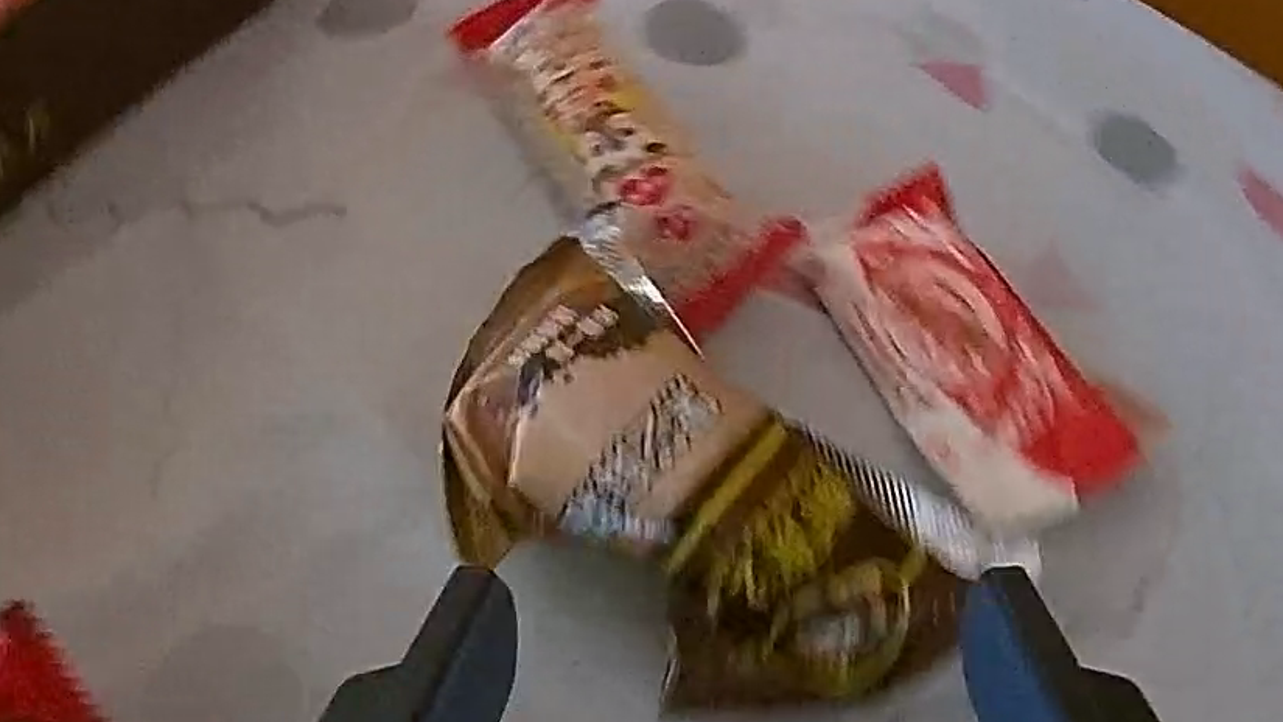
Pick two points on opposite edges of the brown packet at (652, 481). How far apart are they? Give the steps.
True size ~ 10.2 cm
Edge pixels: (472, 340), (903, 676)
Size in the image = sqrt((903 - 472)**2 + (676 - 340)**2) = 546 px
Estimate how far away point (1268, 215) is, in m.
0.278
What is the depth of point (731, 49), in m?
0.283
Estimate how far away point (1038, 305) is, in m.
0.240
